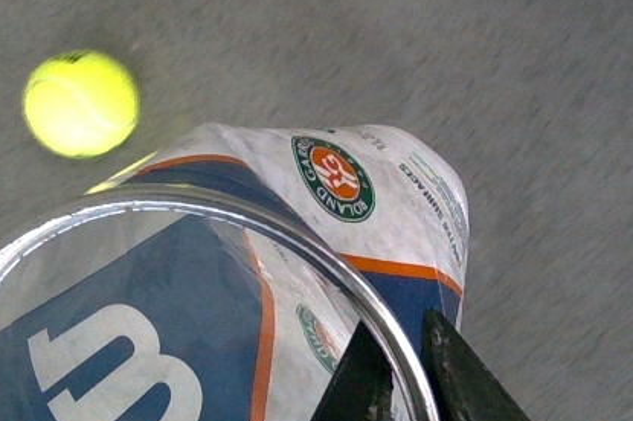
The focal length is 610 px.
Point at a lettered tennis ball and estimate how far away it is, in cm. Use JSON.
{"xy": [81, 101], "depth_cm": 37.2}
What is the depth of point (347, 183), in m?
0.125
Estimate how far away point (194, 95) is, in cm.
41.5
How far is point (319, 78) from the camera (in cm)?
39.3
